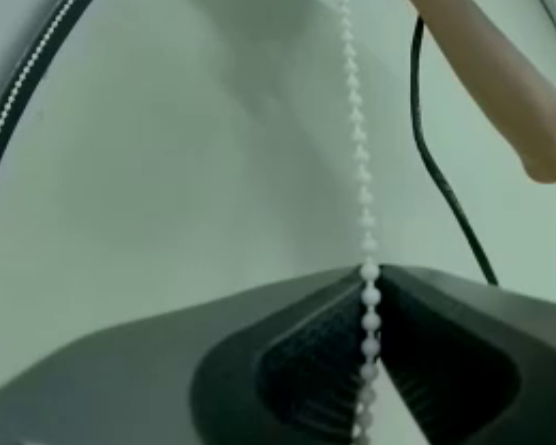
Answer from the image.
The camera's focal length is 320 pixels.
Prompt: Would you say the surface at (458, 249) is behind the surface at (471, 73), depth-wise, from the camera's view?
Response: Yes.

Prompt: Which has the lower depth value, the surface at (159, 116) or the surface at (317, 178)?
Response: The surface at (159, 116) is closest.

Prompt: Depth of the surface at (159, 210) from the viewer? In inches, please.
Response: I'd estimate 11.2 in.

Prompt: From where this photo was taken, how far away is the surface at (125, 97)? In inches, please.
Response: Approximately 10.3 in.

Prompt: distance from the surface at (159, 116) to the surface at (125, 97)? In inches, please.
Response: My estimate is 1.3 in.

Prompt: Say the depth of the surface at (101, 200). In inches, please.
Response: Its depth is about 10.3 in.

